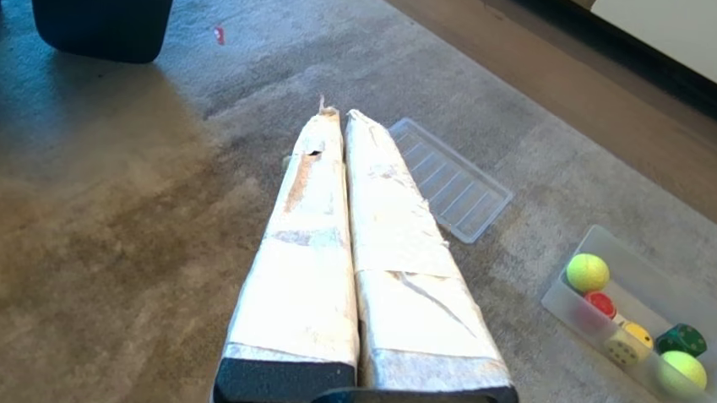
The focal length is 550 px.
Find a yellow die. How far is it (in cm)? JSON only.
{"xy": [628, 346], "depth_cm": 85.3}
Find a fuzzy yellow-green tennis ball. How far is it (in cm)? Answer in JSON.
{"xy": [587, 269], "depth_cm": 93.0}
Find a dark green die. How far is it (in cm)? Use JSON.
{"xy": [681, 338], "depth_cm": 87.4}
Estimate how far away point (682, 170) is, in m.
1.286
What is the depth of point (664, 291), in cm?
94.3
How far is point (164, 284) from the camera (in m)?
0.823
